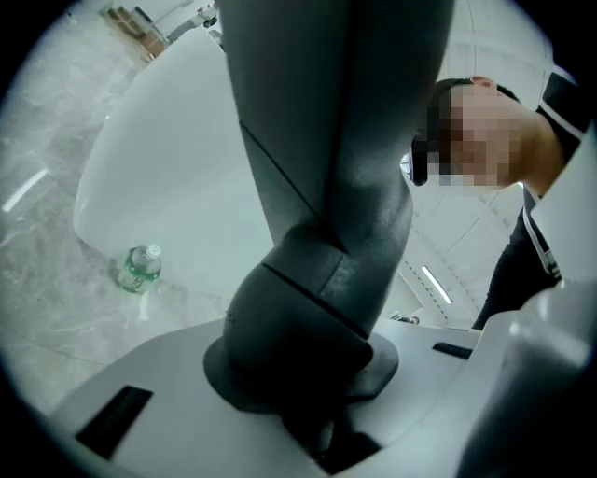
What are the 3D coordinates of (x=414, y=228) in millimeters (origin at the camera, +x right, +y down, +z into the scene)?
(3260, -277, 3329)

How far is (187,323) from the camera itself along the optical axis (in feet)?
1.268

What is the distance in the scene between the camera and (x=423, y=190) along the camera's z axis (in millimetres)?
2391

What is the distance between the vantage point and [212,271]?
1.533 ft

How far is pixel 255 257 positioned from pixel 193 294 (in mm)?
317

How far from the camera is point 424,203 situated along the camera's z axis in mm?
2536

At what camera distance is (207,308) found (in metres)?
0.509

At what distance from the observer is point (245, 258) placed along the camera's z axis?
1.598 ft

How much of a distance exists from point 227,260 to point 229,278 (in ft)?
0.402

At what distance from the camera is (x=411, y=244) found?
3412mm

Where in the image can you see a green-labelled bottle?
(140,269)

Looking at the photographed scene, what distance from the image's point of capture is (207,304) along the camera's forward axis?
51.9 centimetres

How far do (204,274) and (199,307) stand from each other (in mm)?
154

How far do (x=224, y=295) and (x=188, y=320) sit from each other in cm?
22.4

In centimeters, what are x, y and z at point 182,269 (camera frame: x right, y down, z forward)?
(-40.0, 10.8, 40.1)
